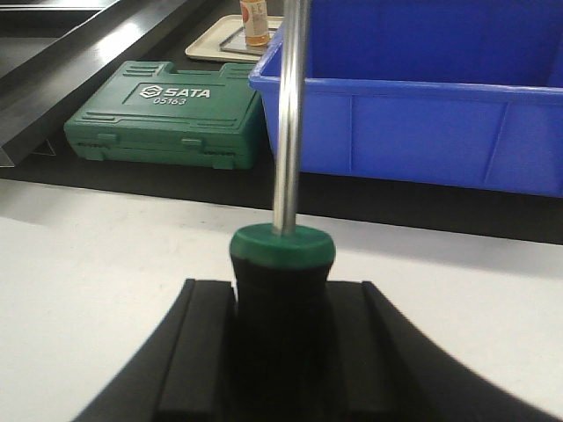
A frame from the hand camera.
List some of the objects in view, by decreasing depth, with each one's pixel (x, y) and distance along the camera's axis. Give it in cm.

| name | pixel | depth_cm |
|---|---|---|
| beige tray | [206, 47] | 112.3 |
| small orange bottle | [254, 12] | 104.8 |
| green plastic tool case | [148, 112] | 77.2 |
| blue plastic bin | [468, 93] | 54.0 |

